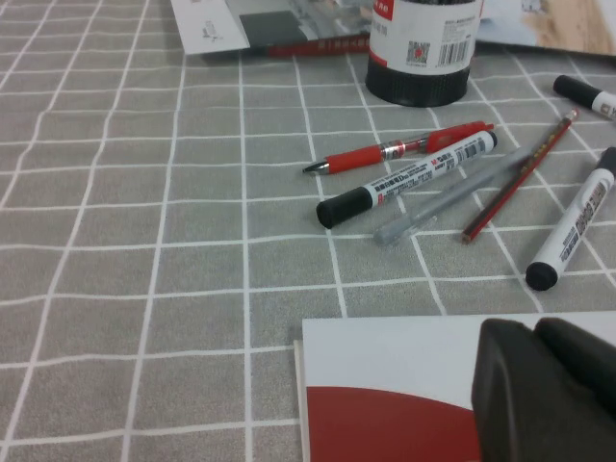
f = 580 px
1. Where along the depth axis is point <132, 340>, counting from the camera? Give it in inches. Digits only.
11.0
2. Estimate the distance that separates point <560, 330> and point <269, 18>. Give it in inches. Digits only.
19.4
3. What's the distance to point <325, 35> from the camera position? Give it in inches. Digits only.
20.0
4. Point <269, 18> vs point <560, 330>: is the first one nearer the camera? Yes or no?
No.
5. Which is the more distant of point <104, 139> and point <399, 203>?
point <104, 139>
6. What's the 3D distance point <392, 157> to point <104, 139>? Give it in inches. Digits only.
8.0
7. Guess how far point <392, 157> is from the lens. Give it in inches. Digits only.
15.6
